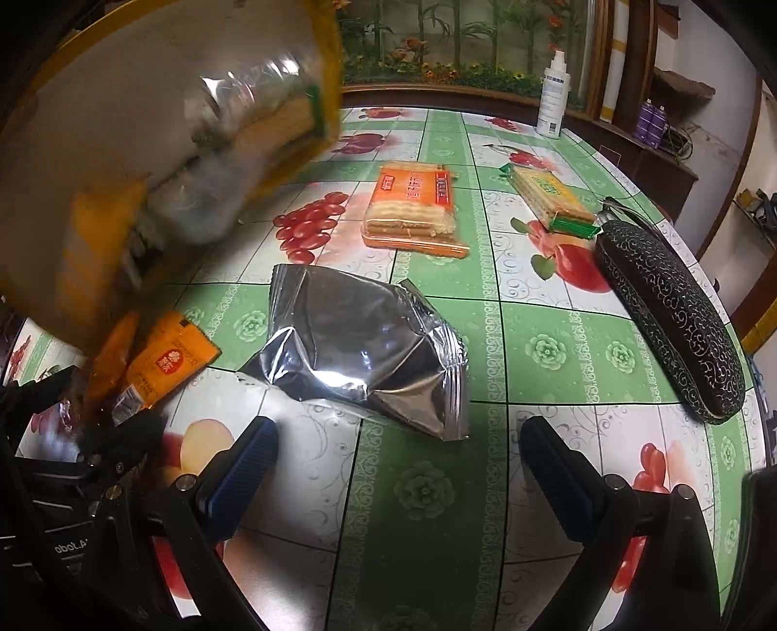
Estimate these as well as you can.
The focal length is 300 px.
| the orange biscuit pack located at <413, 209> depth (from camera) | 17.1cm |
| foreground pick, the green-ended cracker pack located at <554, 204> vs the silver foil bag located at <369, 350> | The silver foil bag |
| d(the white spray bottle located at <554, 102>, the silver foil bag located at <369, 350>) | 52.4cm |
